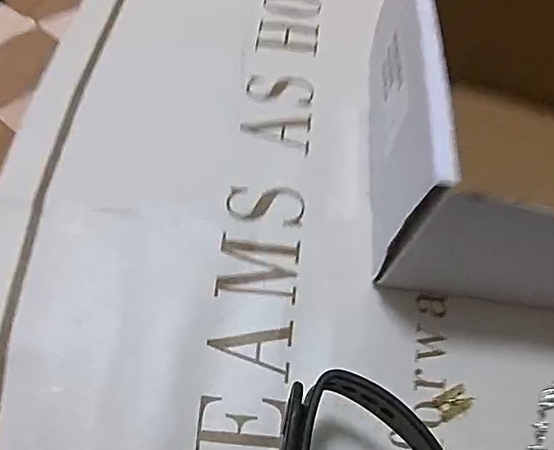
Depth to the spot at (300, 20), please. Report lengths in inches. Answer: 9.5 inches
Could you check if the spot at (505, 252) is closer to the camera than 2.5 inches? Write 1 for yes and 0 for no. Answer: 0
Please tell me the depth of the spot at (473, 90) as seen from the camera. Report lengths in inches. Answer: 8.9 inches
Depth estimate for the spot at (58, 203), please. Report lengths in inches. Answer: 7.3 inches
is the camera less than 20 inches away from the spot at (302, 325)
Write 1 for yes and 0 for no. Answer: 1
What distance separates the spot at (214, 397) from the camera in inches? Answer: 6.1 inches
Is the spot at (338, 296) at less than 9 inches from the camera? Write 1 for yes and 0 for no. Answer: 1
